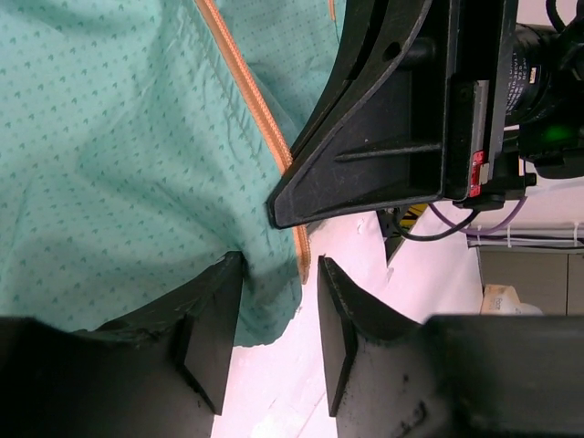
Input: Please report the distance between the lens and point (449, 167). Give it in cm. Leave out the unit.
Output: 15.6
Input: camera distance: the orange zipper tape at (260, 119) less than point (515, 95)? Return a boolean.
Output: True
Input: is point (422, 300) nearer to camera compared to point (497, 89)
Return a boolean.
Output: False
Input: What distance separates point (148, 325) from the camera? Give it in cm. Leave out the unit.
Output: 7.5
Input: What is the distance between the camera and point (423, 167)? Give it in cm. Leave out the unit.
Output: 16.2
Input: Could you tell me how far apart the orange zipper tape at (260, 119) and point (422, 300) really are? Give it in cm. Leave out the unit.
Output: 48.8
